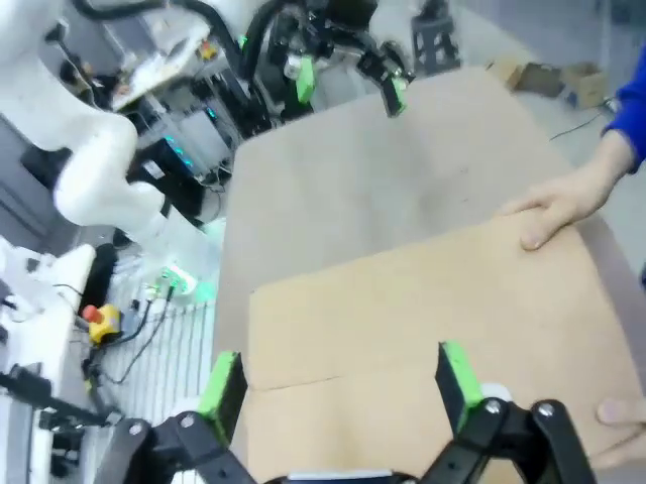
If I'm looking through this camera, how far away is point 383,347?
a) 0.316 meters b) 0.200 meters
=> a
How far is it from point 509,362 over to point 271,402?
a) 0.215 meters b) 0.146 meters c) 0.317 meters
=> a
Please tell me the depth of point 631,144 as seen from the camera.
a) 0.471 meters b) 0.279 meters
=> b
Check if point 510,28 is closer to camera than point 504,329.
a) Yes b) No
=> b
Tell me which of point 509,362 and point 271,402 is more distant from the lens.
a) point 271,402 b) point 509,362
=> a
what depth is point 402,169 at
a) 2.059 meters b) 0.581 meters c) 1.093 meters
=> b
I want to know how far point 631,144 is from point 510,28.
a) 1.573 meters b) 3.018 meters c) 5.791 meters
=> b
